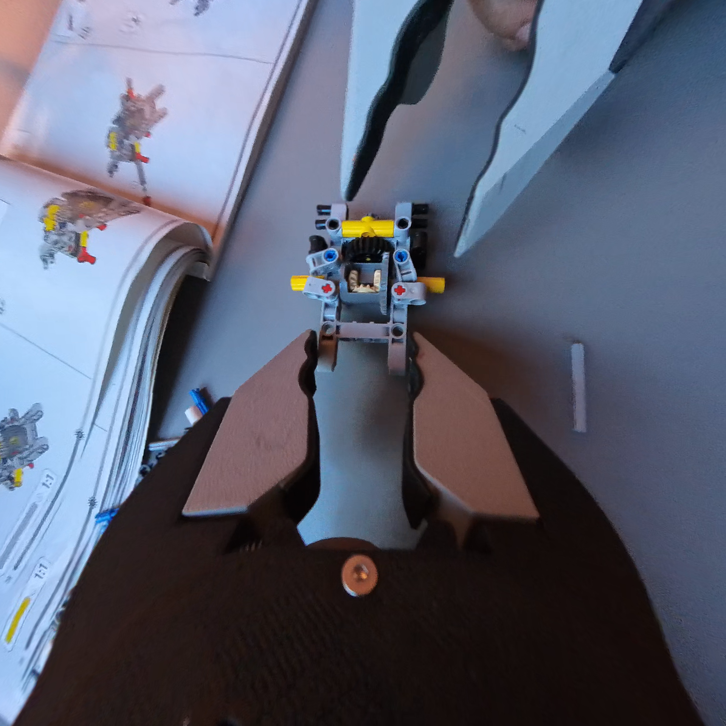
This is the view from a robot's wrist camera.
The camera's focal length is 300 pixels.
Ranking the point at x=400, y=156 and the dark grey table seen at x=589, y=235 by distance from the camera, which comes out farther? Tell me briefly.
The farther one is the point at x=400, y=156.
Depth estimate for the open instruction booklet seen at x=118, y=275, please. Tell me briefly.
Maybe 142 millimetres.
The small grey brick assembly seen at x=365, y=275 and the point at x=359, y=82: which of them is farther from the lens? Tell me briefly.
The small grey brick assembly seen at x=365, y=275 sits farther back.
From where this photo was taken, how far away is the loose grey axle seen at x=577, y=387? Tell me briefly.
137 millimetres or so.
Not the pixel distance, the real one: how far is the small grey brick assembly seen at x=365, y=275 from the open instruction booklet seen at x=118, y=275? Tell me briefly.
115 millimetres or so.
